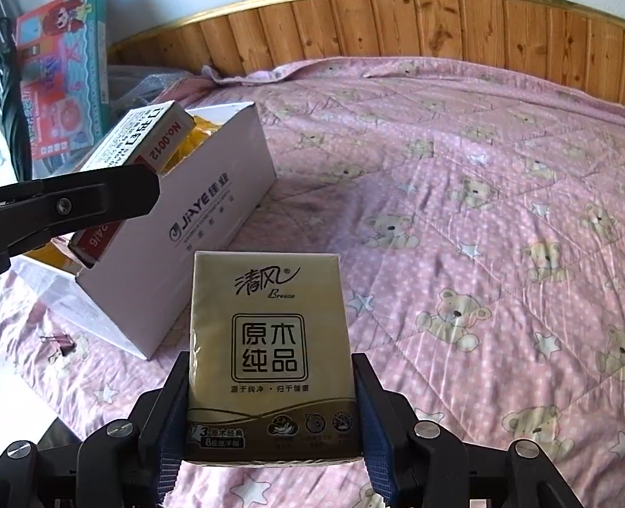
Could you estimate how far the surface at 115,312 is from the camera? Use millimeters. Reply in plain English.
From the viewpoint of this photo, the surface at 115,312 is 261 mm away.

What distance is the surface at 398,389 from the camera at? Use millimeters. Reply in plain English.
The surface at 398,389 appears at a camera distance of 255 mm.

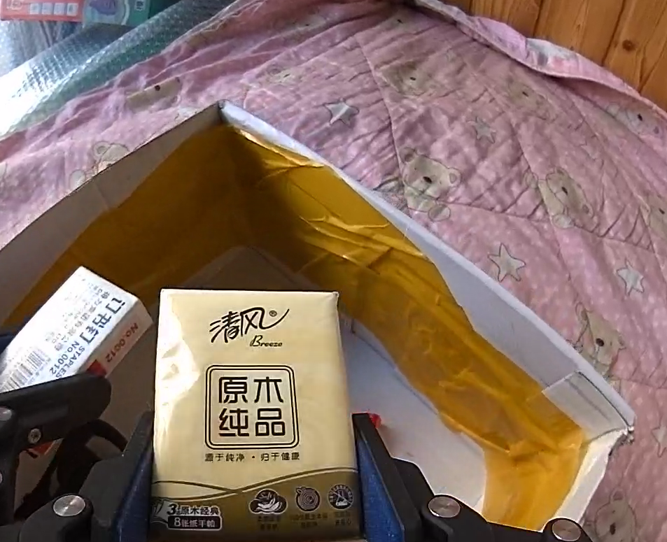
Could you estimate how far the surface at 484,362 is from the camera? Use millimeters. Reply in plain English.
From the viewpoint of this photo, the surface at 484,362 is 171 mm away.

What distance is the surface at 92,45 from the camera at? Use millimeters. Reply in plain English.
The surface at 92,45 appears at a camera distance of 459 mm.

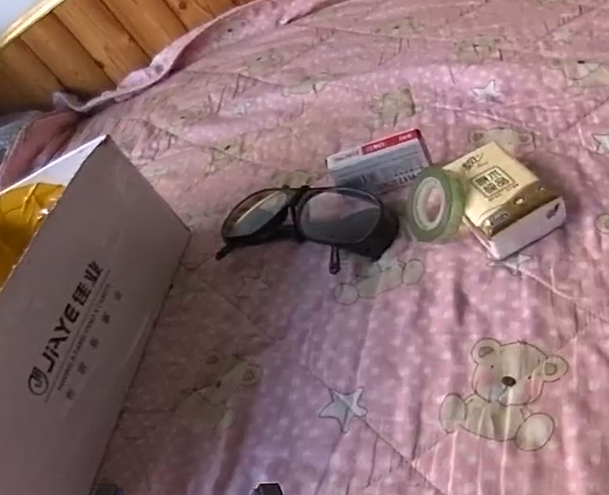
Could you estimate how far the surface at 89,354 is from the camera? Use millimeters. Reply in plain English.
From the viewpoint of this photo, the surface at 89,354 is 330 mm away.

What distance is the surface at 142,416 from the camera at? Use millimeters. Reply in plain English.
The surface at 142,416 appears at a camera distance of 335 mm.

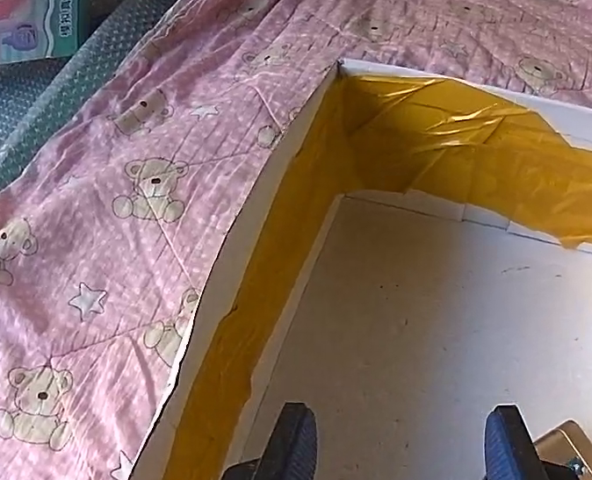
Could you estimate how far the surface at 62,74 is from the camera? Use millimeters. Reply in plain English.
From the viewpoint of this photo, the surface at 62,74 is 521 mm away.

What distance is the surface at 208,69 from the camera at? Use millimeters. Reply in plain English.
The surface at 208,69 appears at a camera distance of 530 mm.

